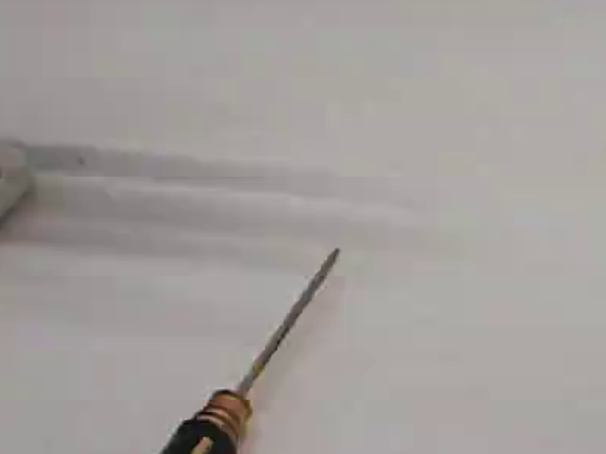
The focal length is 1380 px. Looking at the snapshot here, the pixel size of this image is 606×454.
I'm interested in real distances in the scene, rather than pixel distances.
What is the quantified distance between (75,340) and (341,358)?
3.19 inches

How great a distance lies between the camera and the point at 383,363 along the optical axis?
42.2 cm

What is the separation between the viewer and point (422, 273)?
0.462 meters

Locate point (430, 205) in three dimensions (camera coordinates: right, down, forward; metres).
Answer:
(0.045, -0.008, 0.499)

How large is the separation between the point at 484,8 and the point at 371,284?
234 millimetres

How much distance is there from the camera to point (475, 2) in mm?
656

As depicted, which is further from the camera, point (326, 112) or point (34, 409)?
point (326, 112)

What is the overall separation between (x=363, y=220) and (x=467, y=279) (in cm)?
5.1

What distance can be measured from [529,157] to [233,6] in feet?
0.607

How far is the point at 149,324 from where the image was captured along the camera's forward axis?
0.445m

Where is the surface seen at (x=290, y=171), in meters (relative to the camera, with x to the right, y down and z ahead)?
(-0.004, -0.021, 0.523)

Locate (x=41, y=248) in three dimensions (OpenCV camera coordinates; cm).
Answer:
(-8.5, 0.8, 48.4)

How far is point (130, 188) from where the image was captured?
0.516 meters

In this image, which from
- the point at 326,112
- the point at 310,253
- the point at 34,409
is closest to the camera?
the point at 34,409

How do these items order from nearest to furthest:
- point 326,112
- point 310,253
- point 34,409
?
point 34,409 < point 310,253 < point 326,112

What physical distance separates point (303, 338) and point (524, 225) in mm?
100

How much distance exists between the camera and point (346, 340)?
1.419 feet

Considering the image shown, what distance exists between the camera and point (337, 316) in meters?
0.444

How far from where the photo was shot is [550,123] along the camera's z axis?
1.809 feet

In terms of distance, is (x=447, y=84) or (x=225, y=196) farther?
(x=447, y=84)

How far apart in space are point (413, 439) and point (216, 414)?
55 mm

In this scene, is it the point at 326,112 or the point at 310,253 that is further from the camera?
the point at 326,112

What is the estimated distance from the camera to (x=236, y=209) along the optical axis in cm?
50.1
